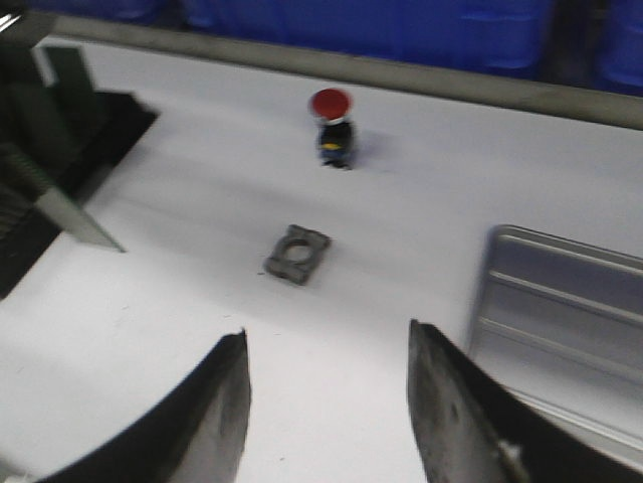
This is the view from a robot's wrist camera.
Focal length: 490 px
Is the distance from the camera to point (353, 441) smaller than the distance from the camera to point (428, 99)?

yes

Taking depth into account, what's the distance between point (527, 271) and point (572, 447) (centimeters)?

36.5 centimeters

What is the distance between the camera and point (572, 447) (centimeters)?

6.8 centimeters

depth from camera for point (500, 395)
I need it in centimeters.

8.3 centimeters

What depth does the camera see point (527, 271) at (centimeters)?

40.8 centimeters

So how far away from us is point (81, 359) in this picture (centimeters)?

41.8 centimeters

